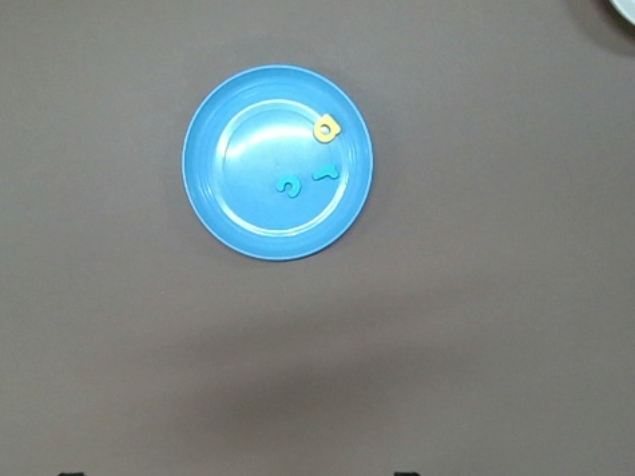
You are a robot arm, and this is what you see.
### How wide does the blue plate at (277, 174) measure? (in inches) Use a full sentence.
The span of the blue plate at (277, 174) from edge to edge is 7.8 inches.

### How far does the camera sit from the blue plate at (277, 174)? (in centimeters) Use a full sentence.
The distance between the lens and the blue plate at (277, 174) is 55.3 centimeters.

